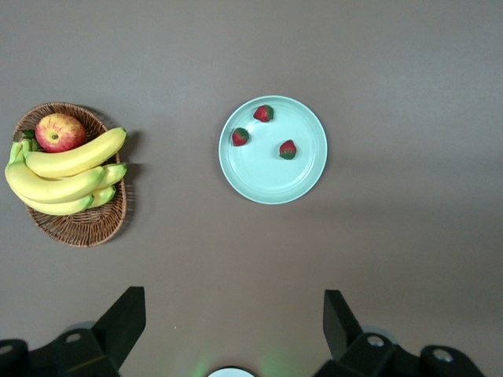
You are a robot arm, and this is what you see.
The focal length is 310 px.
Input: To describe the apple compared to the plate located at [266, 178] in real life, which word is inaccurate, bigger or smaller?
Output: bigger
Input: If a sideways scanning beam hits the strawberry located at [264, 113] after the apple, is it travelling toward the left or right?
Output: right
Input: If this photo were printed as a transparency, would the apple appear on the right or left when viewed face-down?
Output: right
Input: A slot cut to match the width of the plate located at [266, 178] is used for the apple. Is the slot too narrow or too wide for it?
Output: too wide
